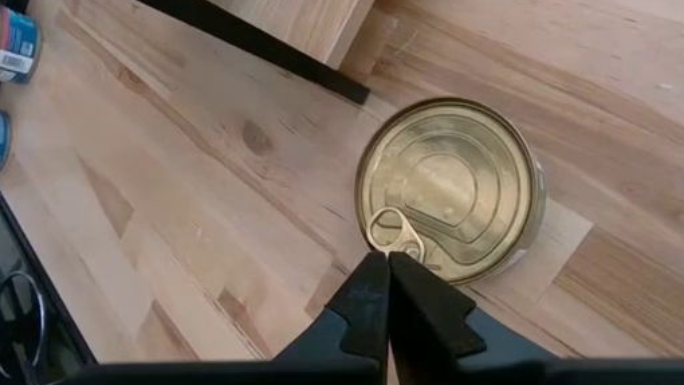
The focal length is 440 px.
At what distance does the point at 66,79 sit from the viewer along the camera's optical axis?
0.463 m

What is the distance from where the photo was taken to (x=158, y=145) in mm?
363

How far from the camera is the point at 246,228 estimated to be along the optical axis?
300 mm

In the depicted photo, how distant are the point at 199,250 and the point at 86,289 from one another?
15.7 centimetres

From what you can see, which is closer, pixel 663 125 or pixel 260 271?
pixel 663 125

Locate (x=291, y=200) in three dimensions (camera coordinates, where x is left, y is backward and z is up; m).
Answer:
(0.032, -0.281, -0.005)

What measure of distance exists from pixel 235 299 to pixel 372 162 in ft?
0.491

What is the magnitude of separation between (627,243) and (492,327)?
0.488 ft

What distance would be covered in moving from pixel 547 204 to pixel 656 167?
0.045 m

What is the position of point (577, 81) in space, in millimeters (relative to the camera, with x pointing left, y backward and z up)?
(-108, -197, 51)

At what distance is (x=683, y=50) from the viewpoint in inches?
6.94

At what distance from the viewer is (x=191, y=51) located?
352 mm

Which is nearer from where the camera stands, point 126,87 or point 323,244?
point 323,244

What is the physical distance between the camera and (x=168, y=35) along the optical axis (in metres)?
0.371

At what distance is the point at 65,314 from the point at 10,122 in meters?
0.267

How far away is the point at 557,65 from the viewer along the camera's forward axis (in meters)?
0.202

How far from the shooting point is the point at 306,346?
0.062 meters

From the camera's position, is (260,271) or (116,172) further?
(116,172)

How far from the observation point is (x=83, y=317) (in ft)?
1.307

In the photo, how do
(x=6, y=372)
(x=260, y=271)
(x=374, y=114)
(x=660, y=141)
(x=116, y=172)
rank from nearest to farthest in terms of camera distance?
(x=660, y=141) → (x=374, y=114) → (x=260, y=271) → (x=116, y=172) → (x=6, y=372)

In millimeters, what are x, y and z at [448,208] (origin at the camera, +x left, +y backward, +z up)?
(-48, -193, -7)

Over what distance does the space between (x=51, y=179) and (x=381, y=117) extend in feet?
1.271

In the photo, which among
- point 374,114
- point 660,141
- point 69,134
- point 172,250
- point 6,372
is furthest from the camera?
point 6,372
